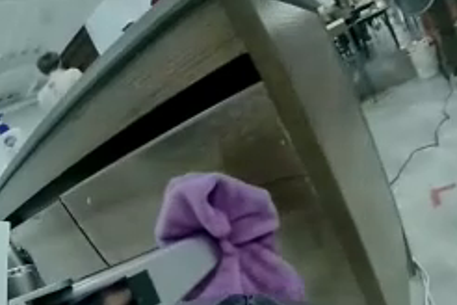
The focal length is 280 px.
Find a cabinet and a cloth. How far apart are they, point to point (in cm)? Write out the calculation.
Cabinet: pixel (274, 103), depth ≈ 19.7 cm
Cloth: pixel (223, 225), depth ≈ 17.9 cm
Difference across the image ≈ 9.0 cm
Depth difference = 19.7 - 17.9 = 1.8 cm
Total distance = √(difference across the image² + depth difference²) = √(9.0² + 1.8²) = 9.2 cm
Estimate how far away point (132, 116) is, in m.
0.248
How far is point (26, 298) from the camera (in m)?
0.089
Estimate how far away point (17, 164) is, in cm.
37.9
